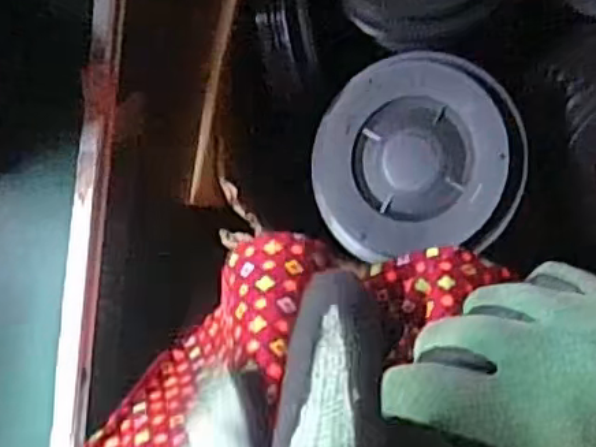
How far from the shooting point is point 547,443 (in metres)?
0.18

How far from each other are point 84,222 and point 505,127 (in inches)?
8.52

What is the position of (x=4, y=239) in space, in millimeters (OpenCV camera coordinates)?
(-138, 6, 403)

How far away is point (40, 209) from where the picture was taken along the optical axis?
398 mm

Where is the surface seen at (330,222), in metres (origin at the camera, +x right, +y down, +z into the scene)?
(0.020, -0.002, 0.440)

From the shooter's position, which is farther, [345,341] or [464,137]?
[464,137]

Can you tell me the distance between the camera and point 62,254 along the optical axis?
397mm

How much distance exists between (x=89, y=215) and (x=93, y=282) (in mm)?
34

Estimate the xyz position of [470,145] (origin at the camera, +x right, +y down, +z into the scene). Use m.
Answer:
(0.094, -0.042, 0.404)

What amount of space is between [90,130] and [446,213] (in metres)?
0.19

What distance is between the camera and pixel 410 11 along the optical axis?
0.44m

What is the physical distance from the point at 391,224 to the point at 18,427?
8.14 inches

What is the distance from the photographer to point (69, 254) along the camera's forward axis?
1.299 ft

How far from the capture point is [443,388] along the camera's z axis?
205 millimetres

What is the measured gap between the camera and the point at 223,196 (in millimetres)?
430

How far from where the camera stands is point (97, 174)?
39.8 centimetres

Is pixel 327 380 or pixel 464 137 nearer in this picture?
pixel 327 380

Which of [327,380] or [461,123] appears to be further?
[461,123]

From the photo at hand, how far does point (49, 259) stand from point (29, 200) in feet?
0.10

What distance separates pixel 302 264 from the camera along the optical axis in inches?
14.13

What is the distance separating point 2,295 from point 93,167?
7.6cm
